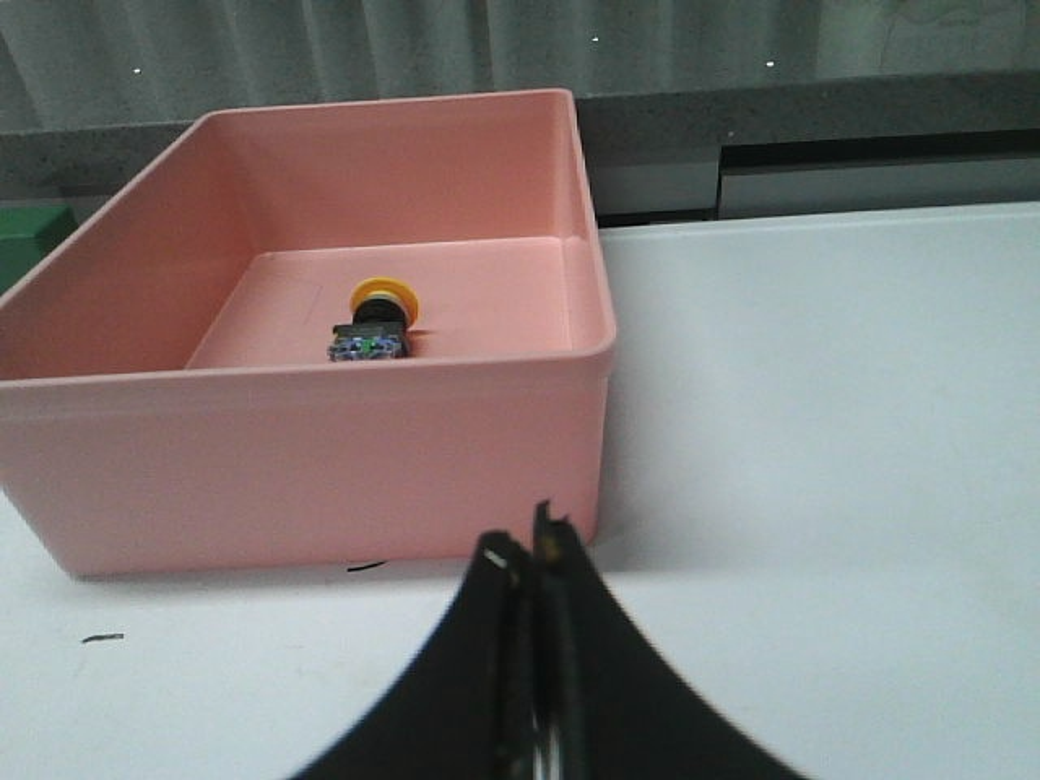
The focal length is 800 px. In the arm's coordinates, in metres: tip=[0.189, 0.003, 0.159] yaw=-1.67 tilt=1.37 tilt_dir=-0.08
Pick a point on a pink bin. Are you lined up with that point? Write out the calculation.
Pink bin: pixel (327, 447)
Going straight down, the gripper lands: below the image
Offset right in the image ≈ -0.078 m
Offset up in the image ≈ 0.145 m
Image right, in the arm's axes = (cos(yaw), sin(yaw)) = (cos(-1.67), sin(-1.67)) = (-0.099, -0.995)
Image up, in the arm's axes = (-sin(yaw), cos(yaw)) = (0.995, -0.099)
Move = offset right × image right + offset up × image up = -0.078 × (-0.099, -0.995) + 0.145 × (0.995, -0.099) = (0.152, 0.063) m
Target = tip + move = (0.189, 0.003) + (0.152, 0.063) = (0.341, 0.066) m
Length of the move = √(0.152² + 0.063²) = 0.165 m
Lined up (within 0.02 m)? 0.165 ≥ 0.02, so no
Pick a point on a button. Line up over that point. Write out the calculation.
Button: pixel (376, 319)
Going straight down, the gripper lands: below the image
Offset right in the image ≈ -0.089 m
Offset up in the image ≈ 0.300 m
Image right, in the arm's axes = (cos(yaw), sin(yaw)) = (cos(-1.67), sin(-1.67)) = (-0.099, -0.995)
Image up, in the arm's axes = (-sin(yaw), cos(yaw)) = (0.995, -0.099)
Move = offset right × image right + offset up × image up = -0.089 × (-0.099, -0.995) + 0.300 × (0.995, -0.099) = (0.307, 0.059) m
Target = tip + move = (0.189, 0.003) + (0.307, 0.059) = (0.496, 0.062) m
Length of the move = √(0.307² + 0.059²) = 0.313 m
Lined up to begin with (within 0.02 m)? 0.313 ≥ 0.02, so no
